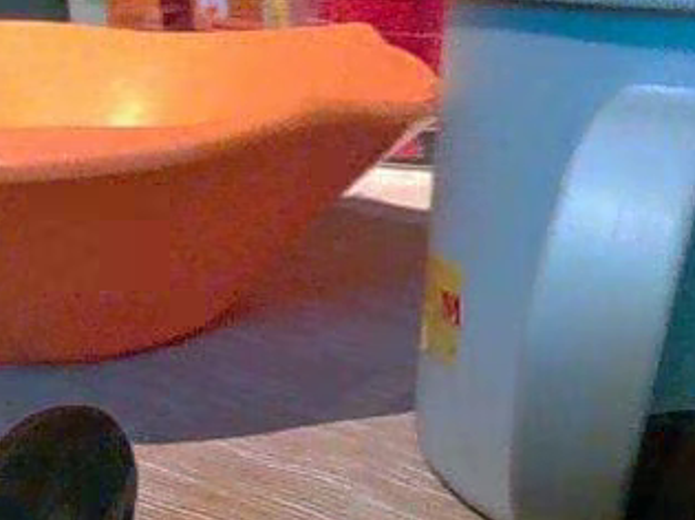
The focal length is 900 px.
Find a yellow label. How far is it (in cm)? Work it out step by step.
Position in the image: (440, 329)
Endpoints: (439, 360), (446, 261)
Size in pixels = √((446 − 439)² + (360 − 261)²) = 99 px
Real size ≈ 1.5 cm
Distance from the camera = focal length × real size / size in pixels = 900 × 1.5 / 99 = 13.6 cm
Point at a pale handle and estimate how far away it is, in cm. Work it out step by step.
Position in the image: (643, 164)
Endpoints: (532, 295), (667, 328)
Size in pixels = √((667 − 532)² + (328 − 295)²) = 139 px
Real size ≈ 1.4 cm
Distance from the camera = focal length × real size / size in pixels = 900 × 1.4 / 139 = 9.1 cm
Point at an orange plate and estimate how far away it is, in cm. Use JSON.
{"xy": [38, 188], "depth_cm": 12.3}
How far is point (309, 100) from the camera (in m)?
0.13
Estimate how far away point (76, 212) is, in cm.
13.2
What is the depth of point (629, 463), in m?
0.10
